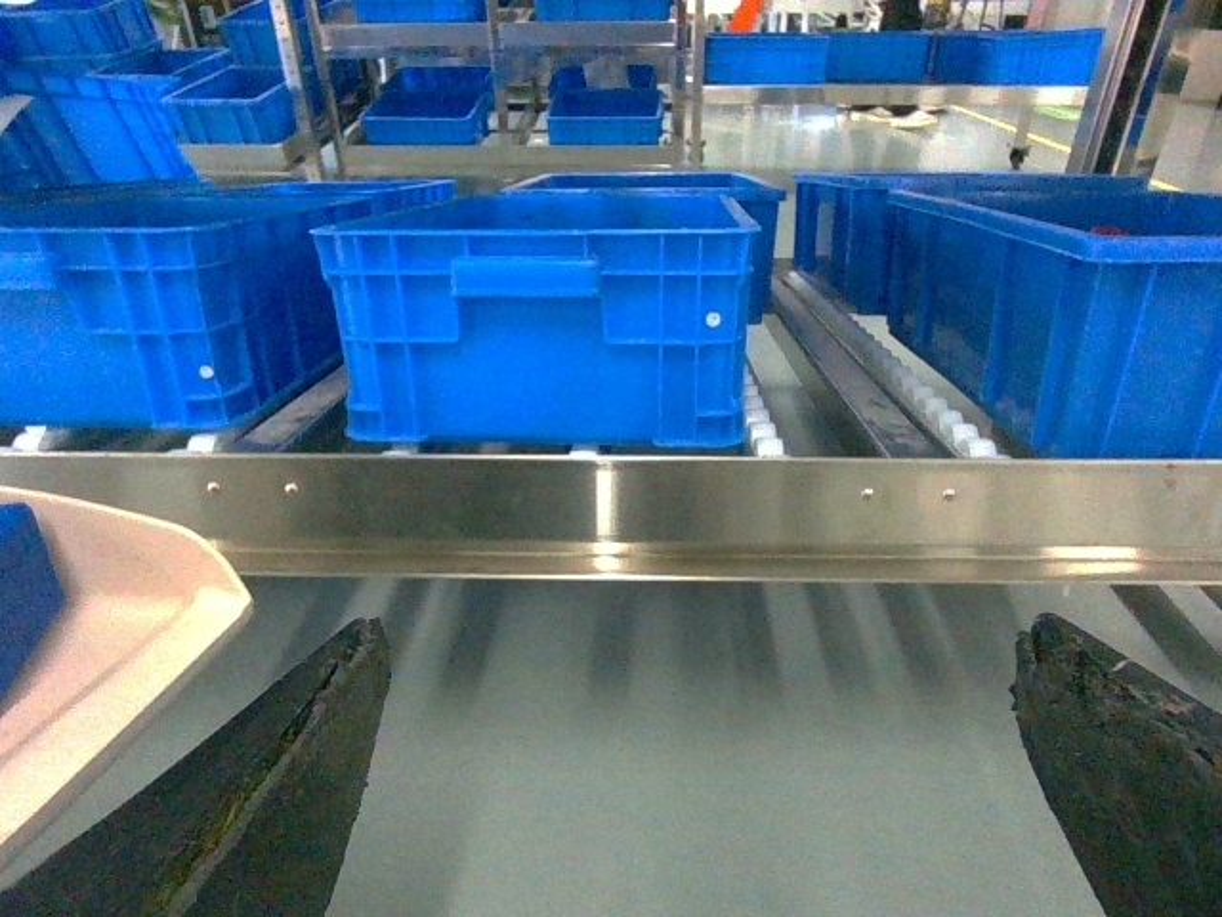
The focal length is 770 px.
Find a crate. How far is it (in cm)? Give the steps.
Location: (527, 316)
Edge pixels: (339, 315), (746, 320)
Span in pixels = sqrt((746 - 339)**2 + (320 - 315)**2) = 407 px
True span ~ 29.9 cm
Distance from the camera = focal length * true span / span in pixels = 770 * 29.9 / 407 = 56.6 cm
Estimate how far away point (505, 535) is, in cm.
56.0
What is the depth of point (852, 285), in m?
1.036
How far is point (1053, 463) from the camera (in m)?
0.529
